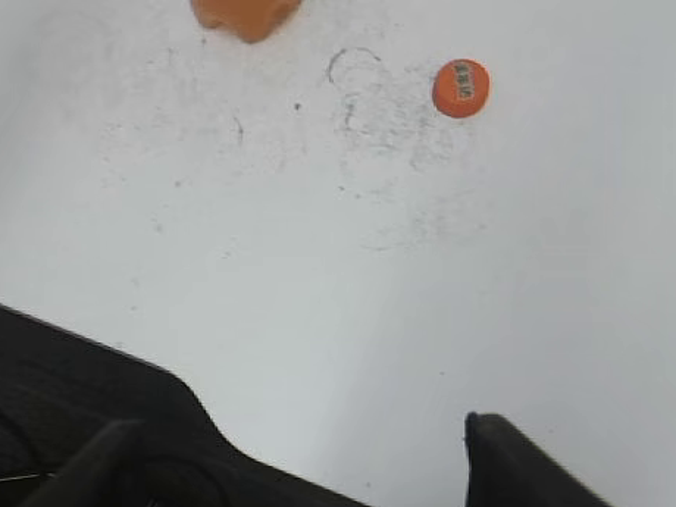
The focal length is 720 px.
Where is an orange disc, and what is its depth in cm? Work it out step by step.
Pixel: (462, 84)
Endpoints: (448, 113), (474, 62)
Size in pixels = sqrt((474 - 448)^2 + (113 - 62)^2) = 57 px
Real size ≈ 3.0 cm
Distance = focal length * real size / size in pixels = 720 * 3.0 / 57 = 37.9 cm
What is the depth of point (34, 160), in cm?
39.4
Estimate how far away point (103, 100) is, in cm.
40.3
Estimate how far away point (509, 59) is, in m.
0.396
